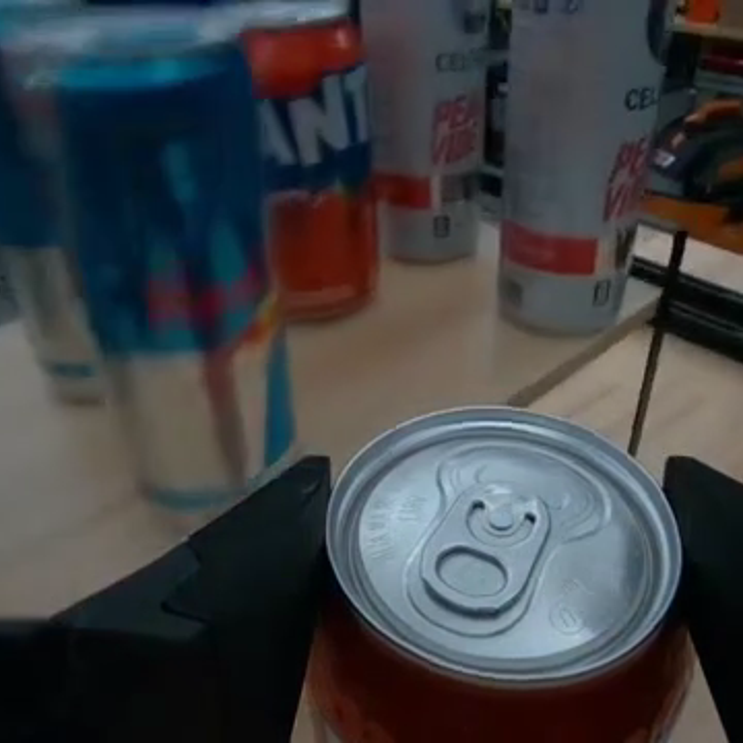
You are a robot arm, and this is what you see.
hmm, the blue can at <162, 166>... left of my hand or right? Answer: Left
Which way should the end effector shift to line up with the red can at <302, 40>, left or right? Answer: Left
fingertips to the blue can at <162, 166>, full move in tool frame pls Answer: Left 6.8 centimetres, up 4.9 centimetres and forward 5.1 centimetres
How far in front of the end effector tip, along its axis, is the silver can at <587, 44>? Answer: 14.5 centimetres
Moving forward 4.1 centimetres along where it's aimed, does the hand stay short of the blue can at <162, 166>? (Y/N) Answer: Y
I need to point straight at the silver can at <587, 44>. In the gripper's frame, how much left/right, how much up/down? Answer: Right 3.9 centimetres and up 8.4 centimetres
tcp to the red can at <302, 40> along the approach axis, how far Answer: 16.3 centimetres
